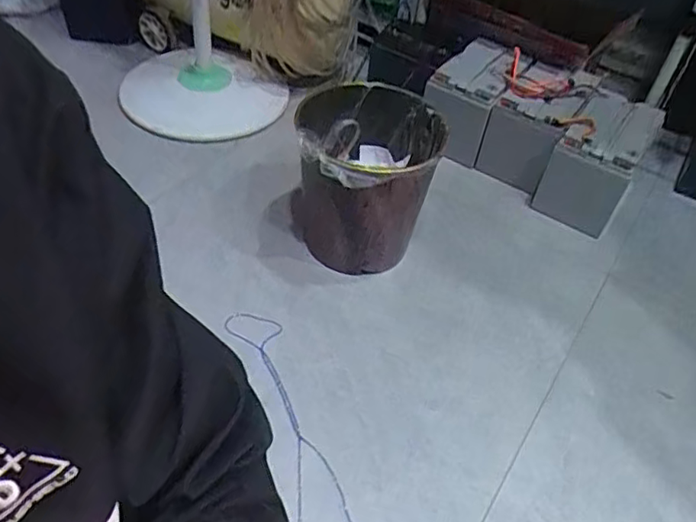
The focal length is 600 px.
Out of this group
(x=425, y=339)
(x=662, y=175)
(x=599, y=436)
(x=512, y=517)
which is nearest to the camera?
(x=512, y=517)

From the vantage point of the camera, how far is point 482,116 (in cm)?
132.1

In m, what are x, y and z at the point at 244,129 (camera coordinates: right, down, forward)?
(-0.253, -0.323, 1.478)

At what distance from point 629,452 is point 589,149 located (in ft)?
1.832

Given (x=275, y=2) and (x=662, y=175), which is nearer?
(x=275, y=2)

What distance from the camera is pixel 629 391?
3.235ft

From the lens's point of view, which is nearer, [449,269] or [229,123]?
[449,269]

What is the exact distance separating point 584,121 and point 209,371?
1.067 meters

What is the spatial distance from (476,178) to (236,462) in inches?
42.31

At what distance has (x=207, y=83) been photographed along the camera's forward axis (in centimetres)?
144.2

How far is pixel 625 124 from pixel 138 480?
3.615 ft

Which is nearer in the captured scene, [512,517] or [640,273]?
[512,517]

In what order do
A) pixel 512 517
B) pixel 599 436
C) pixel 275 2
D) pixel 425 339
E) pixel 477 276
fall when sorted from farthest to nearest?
pixel 275 2, pixel 477 276, pixel 425 339, pixel 599 436, pixel 512 517

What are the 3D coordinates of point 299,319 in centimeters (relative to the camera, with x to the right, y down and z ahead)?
(-8.3, 10.0, 103.3)

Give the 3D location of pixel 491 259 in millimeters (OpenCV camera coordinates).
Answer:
(276, -4, 1159)

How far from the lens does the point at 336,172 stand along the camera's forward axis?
904 mm

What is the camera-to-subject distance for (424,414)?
2.955 feet

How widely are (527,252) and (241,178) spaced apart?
62.8cm

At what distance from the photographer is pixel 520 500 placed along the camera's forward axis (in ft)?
2.708

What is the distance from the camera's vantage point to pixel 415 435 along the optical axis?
0.879m

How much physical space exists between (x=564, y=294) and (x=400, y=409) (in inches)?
16.29

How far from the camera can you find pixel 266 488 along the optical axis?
33.9 centimetres

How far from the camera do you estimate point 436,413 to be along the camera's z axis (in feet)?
2.962
